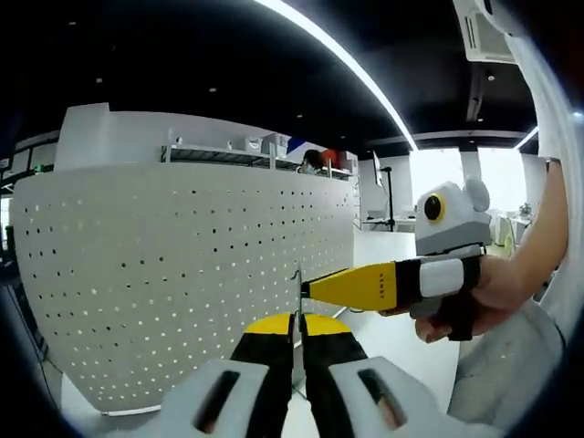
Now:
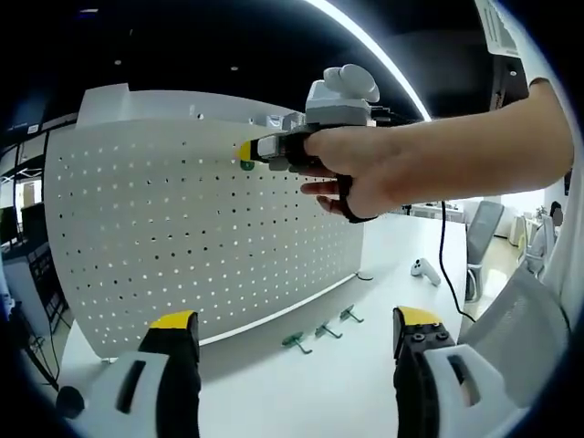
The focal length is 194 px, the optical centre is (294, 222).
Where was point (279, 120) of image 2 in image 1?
[258, 143]
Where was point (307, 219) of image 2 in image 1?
[303, 248]
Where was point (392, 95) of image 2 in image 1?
[369, 110]
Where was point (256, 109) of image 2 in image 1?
[235, 132]
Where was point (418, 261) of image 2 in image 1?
hidden
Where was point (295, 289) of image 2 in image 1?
hidden
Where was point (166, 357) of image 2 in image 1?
on the gripper
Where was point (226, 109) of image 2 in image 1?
[206, 132]
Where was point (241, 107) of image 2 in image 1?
[220, 129]
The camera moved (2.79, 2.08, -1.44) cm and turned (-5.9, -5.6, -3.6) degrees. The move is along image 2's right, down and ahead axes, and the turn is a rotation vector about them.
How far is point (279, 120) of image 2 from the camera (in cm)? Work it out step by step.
Match in image 1: (258, 143)
Lens distortion: too large to triangulate
Estimated depth ≈ 252.1 cm
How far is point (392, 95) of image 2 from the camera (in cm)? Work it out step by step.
Match in image 1: (369, 110)
Lens distortion: too large to triangulate
Estimated depth ≈ 279.5 cm
